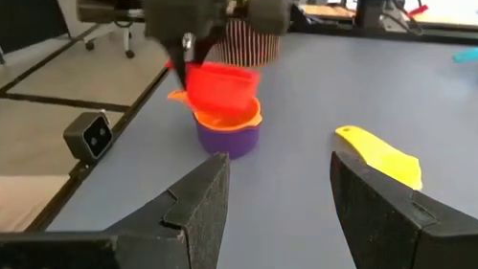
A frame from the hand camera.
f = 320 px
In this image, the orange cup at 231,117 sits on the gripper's left.
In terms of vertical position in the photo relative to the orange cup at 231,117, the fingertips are further down.
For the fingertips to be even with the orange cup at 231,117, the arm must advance 23 centimetres.
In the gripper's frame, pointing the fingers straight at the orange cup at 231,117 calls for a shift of 4 centimetres left and 7 centimetres down.
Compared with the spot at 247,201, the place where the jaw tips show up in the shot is higher.
